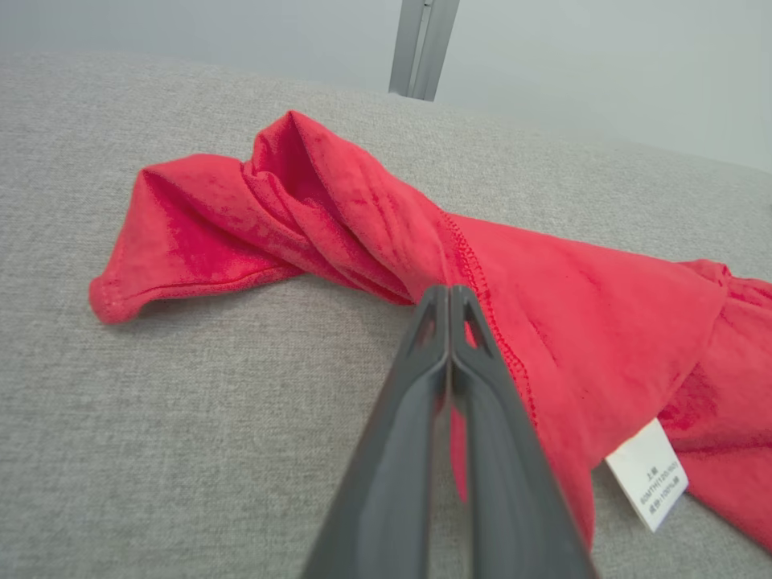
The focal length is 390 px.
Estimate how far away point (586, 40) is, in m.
0.639
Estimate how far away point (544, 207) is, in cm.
26.6
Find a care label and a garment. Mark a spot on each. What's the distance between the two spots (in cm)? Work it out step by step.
Care label: pixel (646, 467), depth ≈ 14.4 cm
Garment: pixel (642, 338), depth ≈ 15.7 cm
Difference across the image ≈ 4.6 cm
Depth difference = 15.7 - 14.4 = 1.3 cm
Total distance = √(difference across the image² + depth difference²) = √(4.6² + 1.3²) = 4.8 cm
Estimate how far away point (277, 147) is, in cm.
15.9
